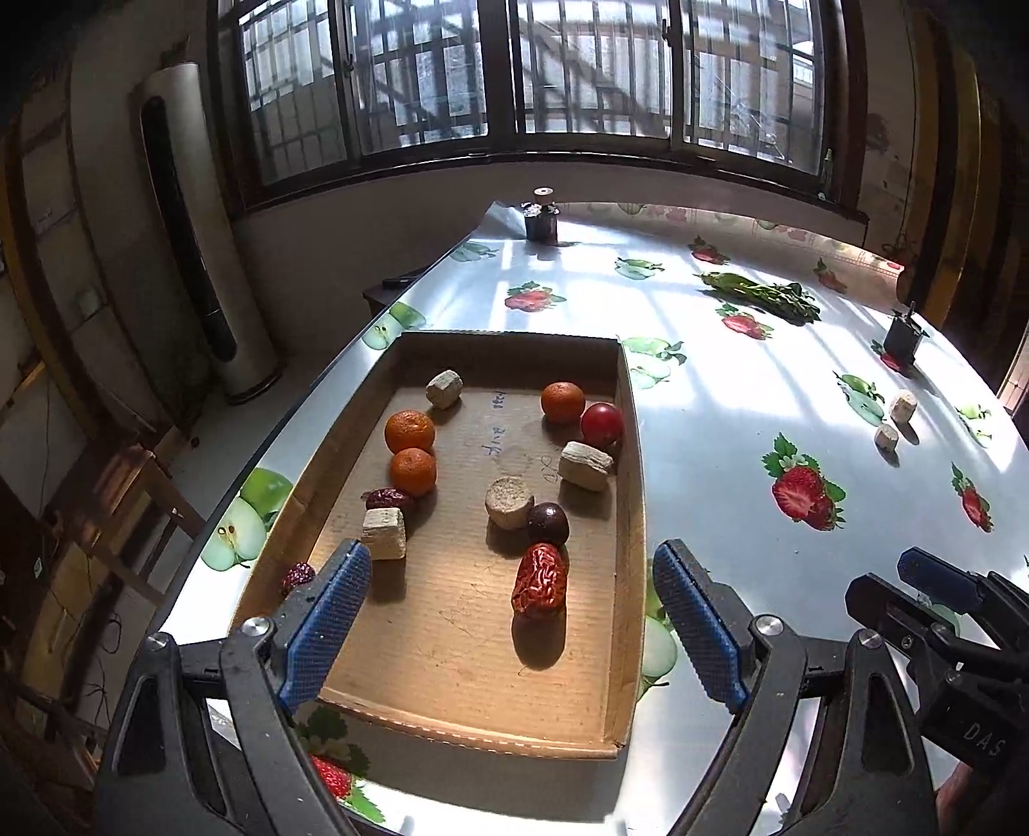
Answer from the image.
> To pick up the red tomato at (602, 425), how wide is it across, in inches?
About 1.2 in.
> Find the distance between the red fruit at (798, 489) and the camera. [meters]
About 0.240 m.
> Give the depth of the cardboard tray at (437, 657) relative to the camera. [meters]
About 0.182 m.
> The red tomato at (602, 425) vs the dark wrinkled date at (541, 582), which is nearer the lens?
The dark wrinkled date.
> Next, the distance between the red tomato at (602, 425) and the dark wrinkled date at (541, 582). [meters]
About 0.125 m.
